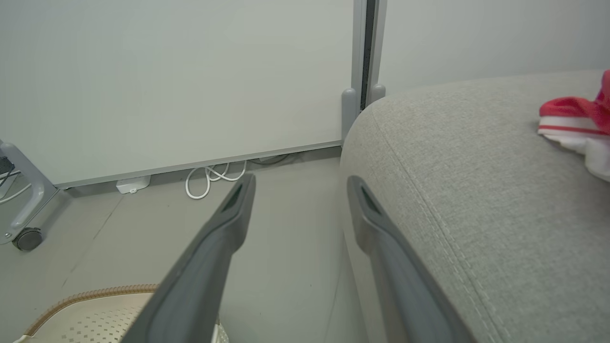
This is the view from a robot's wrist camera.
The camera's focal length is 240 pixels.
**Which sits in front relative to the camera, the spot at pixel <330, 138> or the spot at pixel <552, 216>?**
the spot at pixel <552, 216>

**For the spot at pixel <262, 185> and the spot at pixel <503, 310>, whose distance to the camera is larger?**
the spot at pixel <262, 185>

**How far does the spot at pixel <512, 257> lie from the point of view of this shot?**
0.137 m

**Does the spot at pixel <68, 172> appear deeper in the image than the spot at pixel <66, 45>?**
yes

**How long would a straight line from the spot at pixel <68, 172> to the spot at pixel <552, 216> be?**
1.032 m

